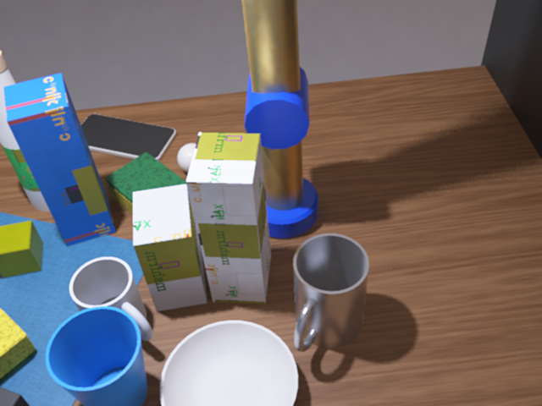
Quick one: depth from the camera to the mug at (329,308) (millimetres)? Close to 610 mm.
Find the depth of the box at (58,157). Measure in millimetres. Maybe 687 mm.
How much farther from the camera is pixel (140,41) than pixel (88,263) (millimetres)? Pixel (140,41) is 1592 mm farther back.
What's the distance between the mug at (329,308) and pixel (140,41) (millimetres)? Roughly 1878 mm.
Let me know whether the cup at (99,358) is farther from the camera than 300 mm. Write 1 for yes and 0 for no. 1
